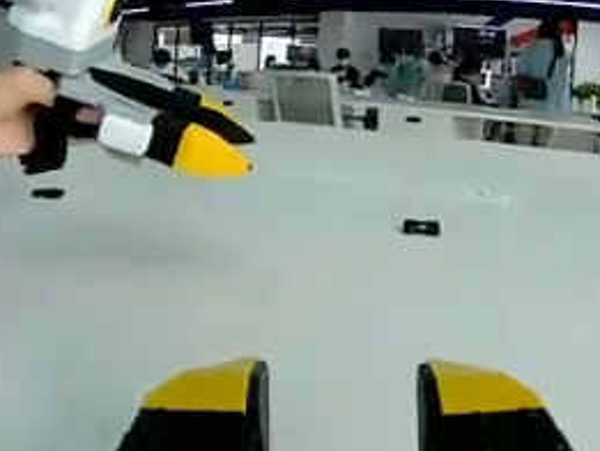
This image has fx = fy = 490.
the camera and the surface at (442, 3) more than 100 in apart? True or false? True.
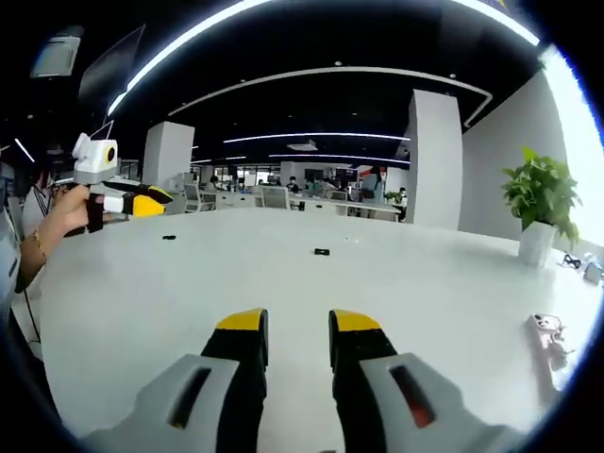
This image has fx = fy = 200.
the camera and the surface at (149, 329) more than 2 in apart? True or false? True.
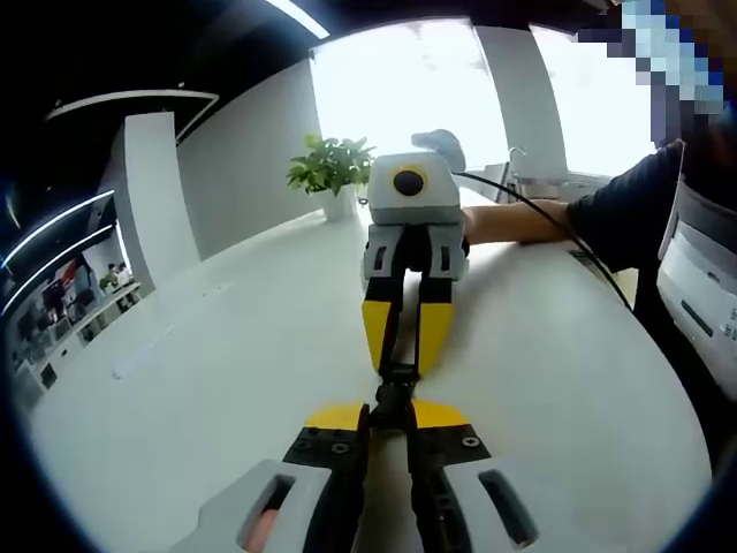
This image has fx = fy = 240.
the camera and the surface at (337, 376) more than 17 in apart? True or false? False.
